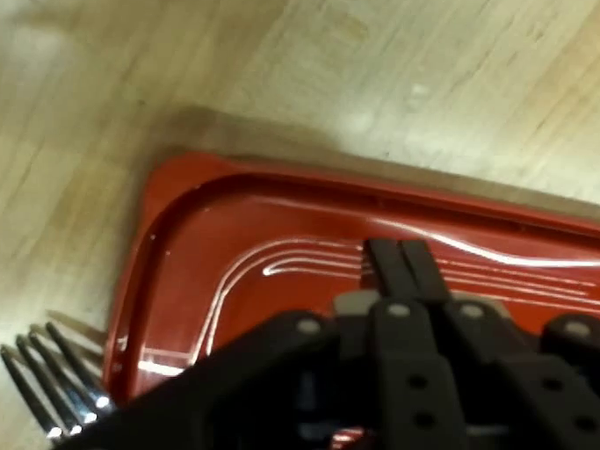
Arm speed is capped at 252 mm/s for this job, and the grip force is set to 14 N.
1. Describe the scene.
A shiny red plastic object with a raised rim and rounded corners lies on a light wooden surface. The tines of a metal fork show at the lower left, and a dark gripper reaches in from the bottom.
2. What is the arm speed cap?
The arm speed is capped at 252 mm/s.
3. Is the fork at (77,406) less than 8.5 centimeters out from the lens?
Nope
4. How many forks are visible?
There is one fork visible.
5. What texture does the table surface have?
Light wood grain
